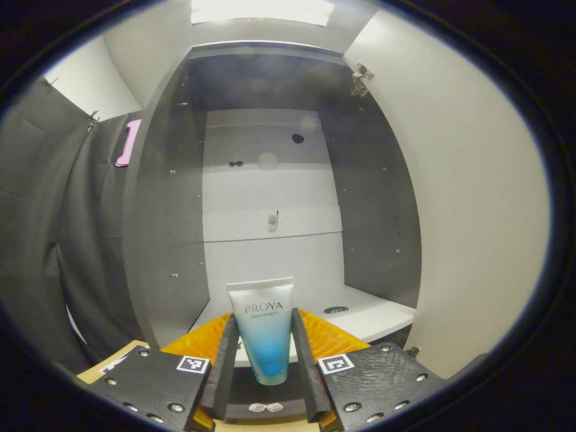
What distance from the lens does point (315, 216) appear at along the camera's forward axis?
1.702ft

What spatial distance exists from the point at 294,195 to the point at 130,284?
0.446m

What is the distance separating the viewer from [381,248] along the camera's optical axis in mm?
354

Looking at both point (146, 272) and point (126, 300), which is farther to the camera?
point (126, 300)

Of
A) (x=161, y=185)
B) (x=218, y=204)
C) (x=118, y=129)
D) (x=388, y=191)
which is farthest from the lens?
(x=118, y=129)

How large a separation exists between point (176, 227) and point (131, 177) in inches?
5.29

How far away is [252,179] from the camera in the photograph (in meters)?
0.501

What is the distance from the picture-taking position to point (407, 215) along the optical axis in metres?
0.279

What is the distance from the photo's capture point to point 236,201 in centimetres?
47.8

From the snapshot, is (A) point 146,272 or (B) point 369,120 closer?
(A) point 146,272

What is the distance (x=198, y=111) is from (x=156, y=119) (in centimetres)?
29.3

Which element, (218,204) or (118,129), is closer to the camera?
(218,204)

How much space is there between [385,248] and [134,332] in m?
1.004

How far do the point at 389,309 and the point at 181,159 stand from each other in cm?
48.5

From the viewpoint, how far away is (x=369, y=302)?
1.085 ft

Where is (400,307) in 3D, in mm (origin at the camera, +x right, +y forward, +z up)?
(212, 267, -183)

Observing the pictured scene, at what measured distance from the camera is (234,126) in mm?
524

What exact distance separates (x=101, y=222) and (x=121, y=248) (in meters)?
0.178

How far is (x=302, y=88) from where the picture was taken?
1.435ft

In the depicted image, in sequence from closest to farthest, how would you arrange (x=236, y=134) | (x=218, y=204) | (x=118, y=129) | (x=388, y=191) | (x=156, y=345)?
1. (x=156, y=345)
2. (x=388, y=191)
3. (x=218, y=204)
4. (x=236, y=134)
5. (x=118, y=129)

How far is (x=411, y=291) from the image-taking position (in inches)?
9.94

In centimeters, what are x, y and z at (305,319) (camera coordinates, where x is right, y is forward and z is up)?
(1.6, 12.3, -8.6)

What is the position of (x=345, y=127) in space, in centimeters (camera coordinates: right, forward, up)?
(15.8, 43.5, 25.9)
